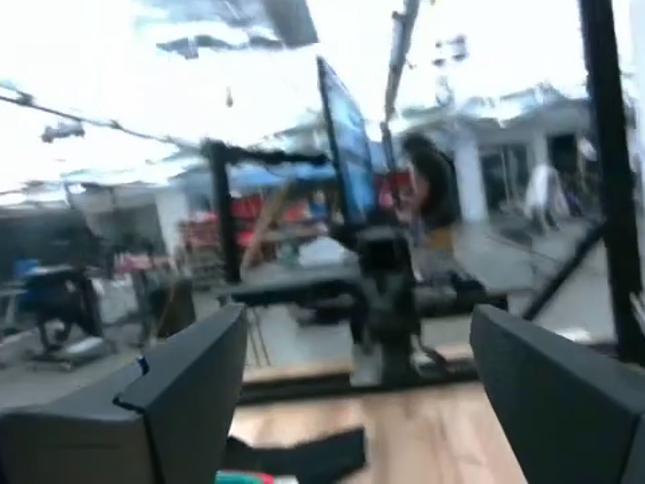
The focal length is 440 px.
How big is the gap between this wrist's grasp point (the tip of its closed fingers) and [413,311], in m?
0.63

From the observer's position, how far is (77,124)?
4.40 metres

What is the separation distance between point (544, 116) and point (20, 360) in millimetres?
5760

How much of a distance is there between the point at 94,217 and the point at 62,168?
58.7cm

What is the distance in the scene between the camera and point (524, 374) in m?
0.08

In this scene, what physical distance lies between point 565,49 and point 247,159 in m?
4.14

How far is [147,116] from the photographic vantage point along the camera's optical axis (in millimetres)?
4411

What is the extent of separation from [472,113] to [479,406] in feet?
13.75

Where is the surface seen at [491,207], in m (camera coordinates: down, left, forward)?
(-0.351, -1.725, 4.457)

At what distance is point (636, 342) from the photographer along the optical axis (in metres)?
0.68

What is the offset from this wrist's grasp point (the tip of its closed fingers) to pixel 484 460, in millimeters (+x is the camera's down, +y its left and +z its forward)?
(241, -184, 405)

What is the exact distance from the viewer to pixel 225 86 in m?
4.32

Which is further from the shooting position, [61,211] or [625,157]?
[61,211]

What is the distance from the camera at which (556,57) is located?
4.14 metres

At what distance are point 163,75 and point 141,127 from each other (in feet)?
1.82

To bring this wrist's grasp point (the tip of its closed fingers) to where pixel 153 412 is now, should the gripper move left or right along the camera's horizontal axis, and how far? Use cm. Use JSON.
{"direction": "left", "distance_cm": 3.3}

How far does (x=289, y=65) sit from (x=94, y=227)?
265.6 centimetres

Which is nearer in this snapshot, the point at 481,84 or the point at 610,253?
the point at 610,253

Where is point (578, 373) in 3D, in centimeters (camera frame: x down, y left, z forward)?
(2.1, -4.1, 6.9)

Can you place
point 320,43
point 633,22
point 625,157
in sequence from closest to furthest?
point 625,157
point 633,22
point 320,43

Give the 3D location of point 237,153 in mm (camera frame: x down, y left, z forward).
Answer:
(-243, 235, 1202)

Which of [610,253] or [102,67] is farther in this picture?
[102,67]

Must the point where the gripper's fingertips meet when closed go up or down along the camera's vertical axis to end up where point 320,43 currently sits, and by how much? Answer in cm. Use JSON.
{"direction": "up", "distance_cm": 188.3}

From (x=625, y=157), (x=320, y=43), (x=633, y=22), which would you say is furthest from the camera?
(x=320, y=43)

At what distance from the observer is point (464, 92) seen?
4315 mm

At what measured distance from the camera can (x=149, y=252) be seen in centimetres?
470.6

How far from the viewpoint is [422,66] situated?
4318 mm
